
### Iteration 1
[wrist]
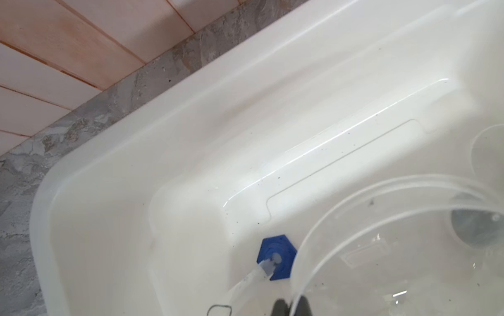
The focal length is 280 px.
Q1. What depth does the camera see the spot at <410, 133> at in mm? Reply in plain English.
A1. From the lens, the spot at <410, 133> is about 254 millimeters away.


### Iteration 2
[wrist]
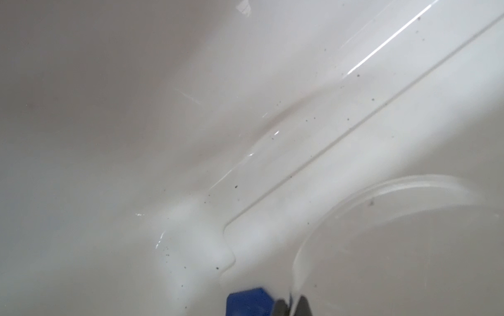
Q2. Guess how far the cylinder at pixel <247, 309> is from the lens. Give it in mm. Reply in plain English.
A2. The range from the camera to the cylinder at pixel <247, 309> is 159 millimeters.

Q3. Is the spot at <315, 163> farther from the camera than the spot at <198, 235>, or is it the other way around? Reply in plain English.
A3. Measured from the camera, the farther of the spot at <315, 163> and the spot at <198, 235> is the spot at <198, 235>.


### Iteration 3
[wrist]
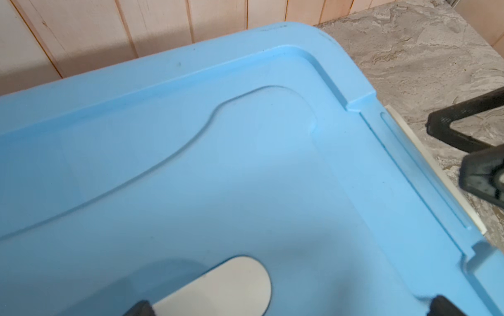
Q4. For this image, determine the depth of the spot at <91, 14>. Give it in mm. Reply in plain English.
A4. The distance from the camera to the spot at <91, 14> is 295 millimeters.

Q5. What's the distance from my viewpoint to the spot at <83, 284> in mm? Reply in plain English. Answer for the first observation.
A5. From where the picture was taken, the spot at <83, 284> is about 163 millimeters away.


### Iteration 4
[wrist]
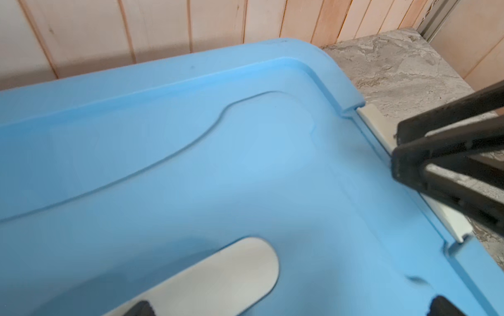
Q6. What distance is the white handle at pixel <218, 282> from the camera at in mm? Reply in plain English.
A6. The white handle at pixel <218, 282> has a depth from the camera of 115 millimeters.

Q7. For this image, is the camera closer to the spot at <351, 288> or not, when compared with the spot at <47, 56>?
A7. Yes

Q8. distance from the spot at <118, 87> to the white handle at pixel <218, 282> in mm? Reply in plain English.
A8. Between the spot at <118, 87> and the white handle at pixel <218, 282>, the distance is 105 millimeters.

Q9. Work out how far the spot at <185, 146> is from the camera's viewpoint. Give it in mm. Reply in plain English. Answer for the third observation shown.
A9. As far as I can tell, the spot at <185, 146> is 140 millimeters from the camera.

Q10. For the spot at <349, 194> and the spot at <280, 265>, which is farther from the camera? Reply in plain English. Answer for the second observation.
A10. Between the spot at <349, 194> and the spot at <280, 265>, the one lying at greater depth is the spot at <280, 265>.

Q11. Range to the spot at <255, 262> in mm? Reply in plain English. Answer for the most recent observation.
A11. The range from the camera to the spot at <255, 262> is 121 millimeters.

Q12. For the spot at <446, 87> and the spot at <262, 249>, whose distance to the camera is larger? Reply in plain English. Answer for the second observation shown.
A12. Measured from the camera, the farther of the spot at <446, 87> and the spot at <262, 249> is the spot at <262, 249>.

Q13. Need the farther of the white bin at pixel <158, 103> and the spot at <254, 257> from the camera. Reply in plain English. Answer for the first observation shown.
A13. Between the white bin at pixel <158, 103> and the spot at <254, 257>, the greater distance from the camera belongs to the spot at <254, 257>.

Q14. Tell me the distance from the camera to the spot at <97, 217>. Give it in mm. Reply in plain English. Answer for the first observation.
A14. The camera is separated from the spot at <97, 217> by 184 millimeters.

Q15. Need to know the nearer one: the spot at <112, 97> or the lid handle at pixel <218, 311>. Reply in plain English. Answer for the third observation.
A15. In the depth comparison of the spot at <112, 97> and the lid handle at pixel <218, 311>, the closer one is the lid handle at pixel <218, 311>.

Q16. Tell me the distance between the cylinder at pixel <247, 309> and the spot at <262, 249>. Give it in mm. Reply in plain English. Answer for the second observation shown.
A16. The 3D distance between the cylinder at pixel <247, 309> and the spot at <262, 249> comes to 33 millimeters.

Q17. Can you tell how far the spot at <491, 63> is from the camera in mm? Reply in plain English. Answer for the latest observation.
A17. The image puts the spot at <491, 63> at a depth of 526 millimeters.

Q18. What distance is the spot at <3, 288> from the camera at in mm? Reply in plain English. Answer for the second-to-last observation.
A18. From where the picture was taken, the spot at <3, 288> is about 111 millimeters away.

